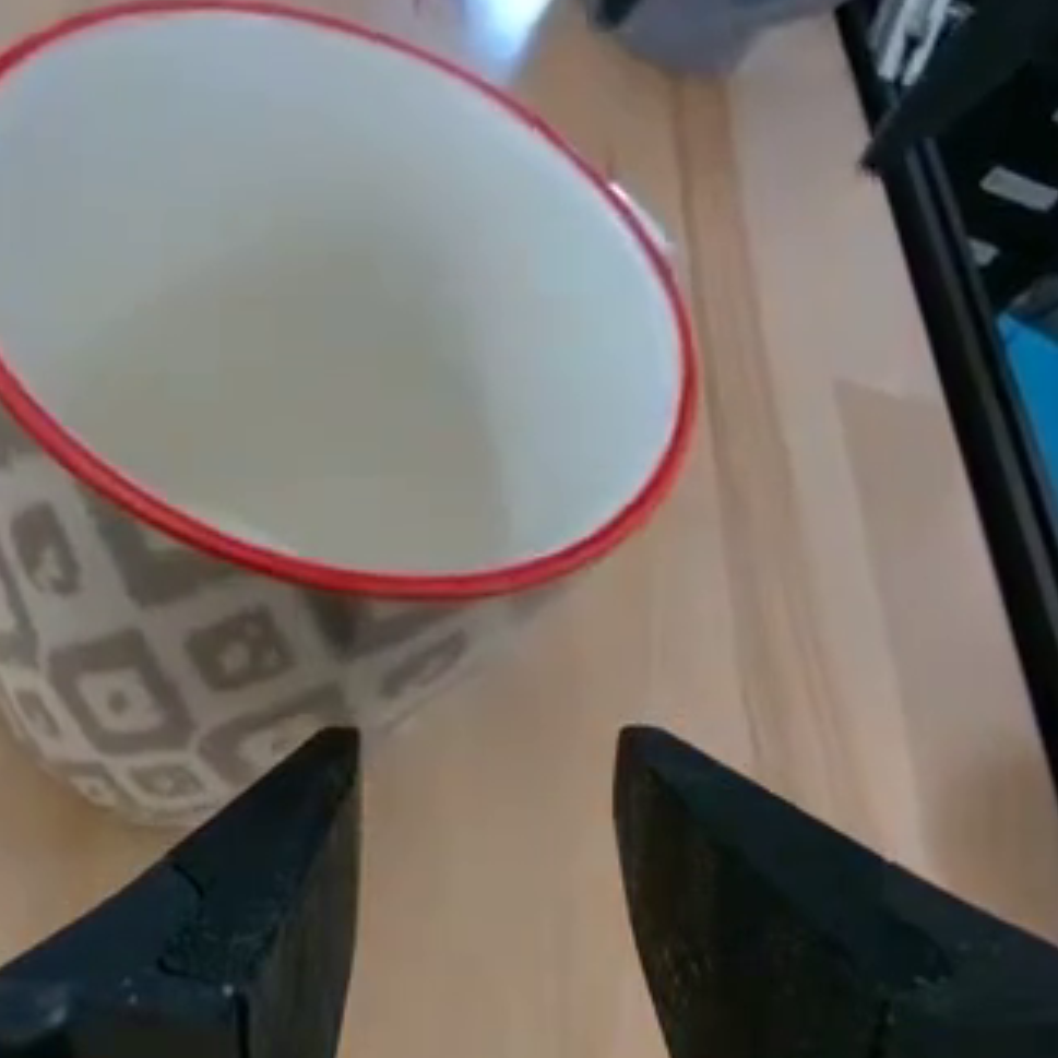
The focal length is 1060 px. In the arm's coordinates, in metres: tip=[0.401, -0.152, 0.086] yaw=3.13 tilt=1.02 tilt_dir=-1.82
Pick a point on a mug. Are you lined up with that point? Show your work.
Mug: pixel (316, 368)
Spot straight below the gripper: (255, 986)
Error right in the image ≈ -0.015 m (measured parallel to the ground, though from here the point appears right of the landing spot)
Error up in the image ≈ 0.074 m
Image right, in the arm's axes = (cos(yaw), sin(yaw)) = (cos(3.13), sin(3.13)) = (-1.000, 0.012)
Image up, in the arm's axes = (-sin(yaw), cos(yaw)) = (-0.012, -1.000)
Move = error right · image right + error up · image up = -0.015 · (-1.000, 0.012) + 0.074 · (-0.012, -1.000) = (0.014, -0.074) m
Goal = tip + move = (0.401, -0.152) + (0.014, -0.074) = (0.415, -0.226) m
Length of the move = √(0.014² + (-0.074)²) = 0.075 m
Lined up (within 0.02 m)? 0.075 ≥ 0.02, so no
